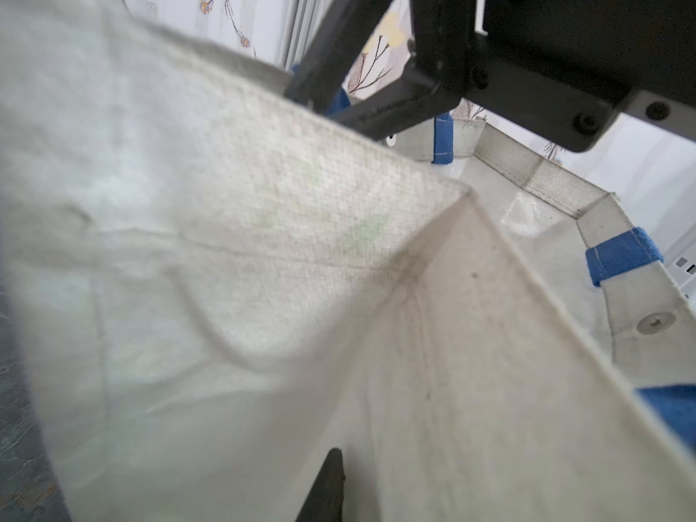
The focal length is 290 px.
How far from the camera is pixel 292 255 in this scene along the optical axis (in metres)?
0.07

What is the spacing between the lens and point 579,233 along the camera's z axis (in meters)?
0.20

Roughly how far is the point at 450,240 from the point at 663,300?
0.413ft

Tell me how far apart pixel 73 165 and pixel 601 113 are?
12.2 cm

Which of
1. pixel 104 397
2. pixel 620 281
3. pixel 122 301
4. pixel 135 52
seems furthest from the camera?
pixel 620 281

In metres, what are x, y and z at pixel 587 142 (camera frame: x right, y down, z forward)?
(0.073, -0.034, 0.080)

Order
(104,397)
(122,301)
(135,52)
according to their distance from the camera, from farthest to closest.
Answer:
(104,397)
(122,301)
(135,52)

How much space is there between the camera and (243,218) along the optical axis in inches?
2.62

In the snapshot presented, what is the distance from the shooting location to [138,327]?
3.42 inches

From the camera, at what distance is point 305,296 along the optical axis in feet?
0.27

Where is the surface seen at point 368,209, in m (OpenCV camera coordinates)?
(0.005, -0.011, 0.068)

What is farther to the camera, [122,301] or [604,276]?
[604,276]

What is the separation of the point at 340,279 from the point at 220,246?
2.9cm

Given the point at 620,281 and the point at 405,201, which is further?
the point at 620,281

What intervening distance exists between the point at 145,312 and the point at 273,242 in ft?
0.14

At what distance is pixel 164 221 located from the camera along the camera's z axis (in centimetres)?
6.7

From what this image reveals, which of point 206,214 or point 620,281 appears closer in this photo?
point 206,214

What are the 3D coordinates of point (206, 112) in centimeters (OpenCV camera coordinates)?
(-2.5, -2.5, 5.5)

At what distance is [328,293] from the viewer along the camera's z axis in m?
0.08

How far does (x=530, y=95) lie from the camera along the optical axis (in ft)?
0.28

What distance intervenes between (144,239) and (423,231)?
6.4 centimetres

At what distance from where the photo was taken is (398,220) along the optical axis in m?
0.07
